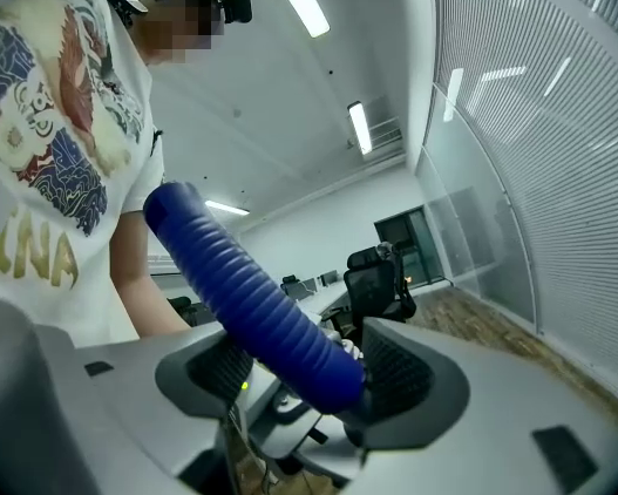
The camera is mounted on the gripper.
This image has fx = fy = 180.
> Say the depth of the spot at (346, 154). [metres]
4.007 metres.
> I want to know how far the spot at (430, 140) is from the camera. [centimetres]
195.1 centimetres.
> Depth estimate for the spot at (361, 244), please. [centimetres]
422.6 centimetres.
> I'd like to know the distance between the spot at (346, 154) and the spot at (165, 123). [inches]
152.0 inches.
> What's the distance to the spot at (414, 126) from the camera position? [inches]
86.0 inches.
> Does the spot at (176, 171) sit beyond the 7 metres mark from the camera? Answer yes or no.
No.
